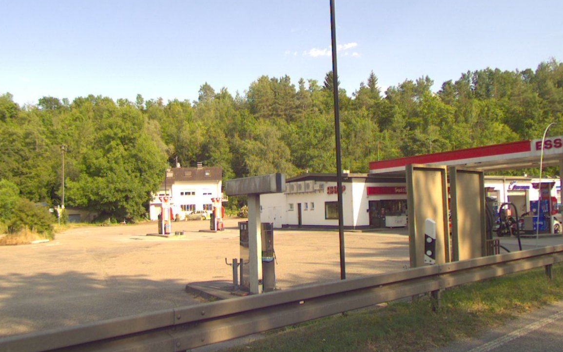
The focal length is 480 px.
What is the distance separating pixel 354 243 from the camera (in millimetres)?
25916

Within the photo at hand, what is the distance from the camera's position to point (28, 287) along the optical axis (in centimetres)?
1175

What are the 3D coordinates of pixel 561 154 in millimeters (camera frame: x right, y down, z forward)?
(17443, -1232, 33092)

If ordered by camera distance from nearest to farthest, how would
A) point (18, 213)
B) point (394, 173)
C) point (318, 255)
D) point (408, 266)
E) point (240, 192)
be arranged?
point (408, 266)
point (240, 192)
point (318, 255)
point (18, 213)
point (394, 173)

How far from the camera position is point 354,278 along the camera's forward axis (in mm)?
12837

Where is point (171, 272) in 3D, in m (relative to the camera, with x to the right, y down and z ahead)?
(-3.41, 2.89, 14.64)

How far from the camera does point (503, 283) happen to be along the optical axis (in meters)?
8.60

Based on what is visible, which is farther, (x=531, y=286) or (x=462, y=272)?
(x=531, y=286)

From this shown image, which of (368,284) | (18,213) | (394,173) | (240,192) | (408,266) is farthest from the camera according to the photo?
(394,173)

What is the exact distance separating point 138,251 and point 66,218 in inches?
2200

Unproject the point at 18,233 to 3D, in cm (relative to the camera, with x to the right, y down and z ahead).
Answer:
(-1932, 402, 3348)

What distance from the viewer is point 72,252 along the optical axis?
72.1 ft

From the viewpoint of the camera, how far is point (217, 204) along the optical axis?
45.2 m

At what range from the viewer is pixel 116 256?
19.5m

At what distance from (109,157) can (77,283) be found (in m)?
56.6

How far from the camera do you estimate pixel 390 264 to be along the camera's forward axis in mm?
15734

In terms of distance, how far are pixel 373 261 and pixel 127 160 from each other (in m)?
59.7

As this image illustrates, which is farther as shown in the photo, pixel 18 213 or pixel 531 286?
pixel 18 213

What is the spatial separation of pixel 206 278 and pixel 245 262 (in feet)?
9.41

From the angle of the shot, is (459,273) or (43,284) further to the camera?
(43,284)

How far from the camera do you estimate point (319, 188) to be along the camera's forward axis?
138ft

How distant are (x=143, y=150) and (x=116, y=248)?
46.2 metres

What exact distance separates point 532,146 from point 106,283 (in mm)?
25706
